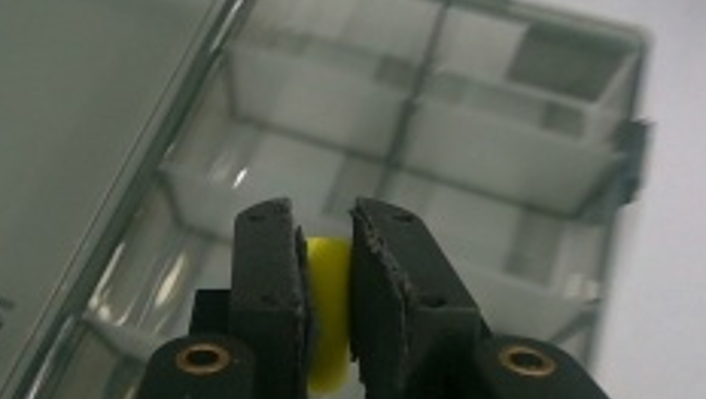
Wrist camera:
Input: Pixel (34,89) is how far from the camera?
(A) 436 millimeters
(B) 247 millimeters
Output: (B) 247 millimeters
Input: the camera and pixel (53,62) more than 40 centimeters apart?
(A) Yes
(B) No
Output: (B) No
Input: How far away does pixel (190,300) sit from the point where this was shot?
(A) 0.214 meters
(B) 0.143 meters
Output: (A) 0.214 meters
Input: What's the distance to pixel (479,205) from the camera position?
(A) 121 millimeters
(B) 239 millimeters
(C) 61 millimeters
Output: (B) 239 millimeters
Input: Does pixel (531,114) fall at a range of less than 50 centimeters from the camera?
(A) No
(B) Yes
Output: (B) Yes
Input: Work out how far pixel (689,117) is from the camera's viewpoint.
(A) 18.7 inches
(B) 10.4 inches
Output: (B) 10.4 inches
